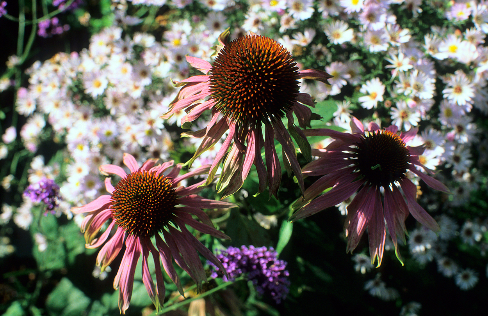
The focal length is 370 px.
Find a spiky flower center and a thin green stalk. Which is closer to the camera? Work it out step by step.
Spiky flower center: pixel (254, 81), depth ≈ 15.0 cm
Thin green stalk: pixel (197, 297), depth ≈ 17.7 cm
Depths: 15.0 < 17.7
Closer: spiky flower center
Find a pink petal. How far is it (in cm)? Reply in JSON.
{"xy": [127, 272], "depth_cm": 16.5}
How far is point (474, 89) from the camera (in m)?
0.241
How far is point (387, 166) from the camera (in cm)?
16.2
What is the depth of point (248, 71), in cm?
14.9
